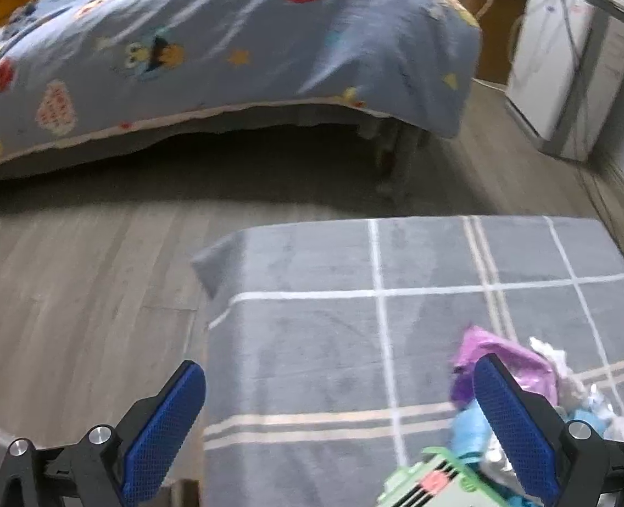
How far is the white appliance at (572, 65) from where the picture was taken?
approx. 66.5 centimeters

how far away is the wooden cabinet at (495, 32) from the camera in this shot
approx. 112.0 centimeters

Work out how far the blue patterned quilt at (209, 43) is from the camera's viewpoint.
approx. 55.1 centimeters

The wooden cabinet at (495, 32) from the grey checked rug at (330, 334), distance?
approx. 157.8 centimeters

the camera and the grey checked rug at (330, 334) more than 20 centimeters apart? Reply YES or NO.
YES

does the point at (395, 17) exceed 100 centimeters in distance from the camera
Reply YES or NO.
NO

